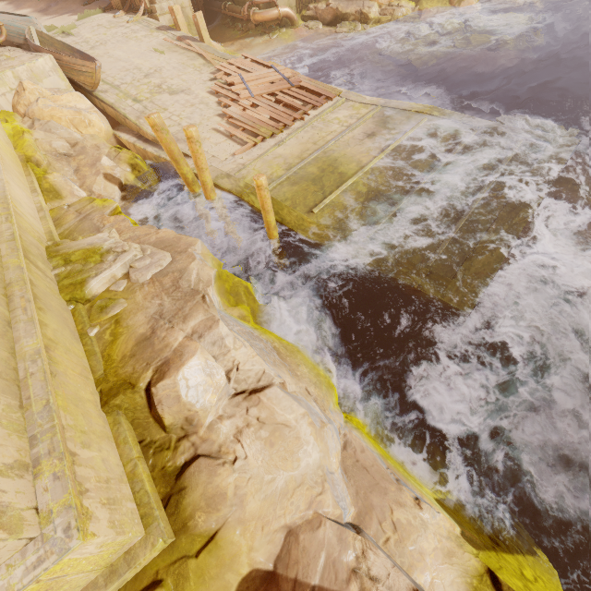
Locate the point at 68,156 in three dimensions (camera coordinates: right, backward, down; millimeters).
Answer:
(-7079, -9227, -4339)

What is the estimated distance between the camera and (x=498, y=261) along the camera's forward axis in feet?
19.8

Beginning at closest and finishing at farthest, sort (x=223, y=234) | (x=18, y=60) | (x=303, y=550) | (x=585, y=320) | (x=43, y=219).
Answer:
(x=303, y=550) → (x=585, y=320) → (x=43, y=219) → (x=223, y=234) → (x=18, y=60)

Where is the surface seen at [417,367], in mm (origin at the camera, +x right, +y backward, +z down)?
(2370, -5723, 1404)

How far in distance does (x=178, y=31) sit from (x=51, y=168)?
11.2 meters

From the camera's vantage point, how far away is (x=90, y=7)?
16594mm

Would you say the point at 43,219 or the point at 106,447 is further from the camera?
the point at 43,219

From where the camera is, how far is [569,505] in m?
4.22

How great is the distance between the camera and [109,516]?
7.93 ft

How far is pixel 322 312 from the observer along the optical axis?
681 centimetres

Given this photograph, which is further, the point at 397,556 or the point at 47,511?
the point at 397,556

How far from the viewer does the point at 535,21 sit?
1648 centimetres

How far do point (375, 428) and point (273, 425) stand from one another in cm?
188

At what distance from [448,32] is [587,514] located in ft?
67.8

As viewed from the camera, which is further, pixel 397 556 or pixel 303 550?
pixel 397 556

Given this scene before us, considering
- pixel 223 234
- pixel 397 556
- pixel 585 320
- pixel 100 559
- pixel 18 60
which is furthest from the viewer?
pixel 18 60

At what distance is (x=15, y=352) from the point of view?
9.68 ft

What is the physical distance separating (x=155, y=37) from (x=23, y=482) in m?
19.1

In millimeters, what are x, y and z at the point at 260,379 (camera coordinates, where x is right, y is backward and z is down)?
(-451, -3850, 1089)

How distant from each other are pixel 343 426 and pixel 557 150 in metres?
9.42

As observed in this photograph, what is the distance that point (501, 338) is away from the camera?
580cm

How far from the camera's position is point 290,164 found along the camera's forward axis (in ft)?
29.2

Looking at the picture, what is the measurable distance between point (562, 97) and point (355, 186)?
985 cm
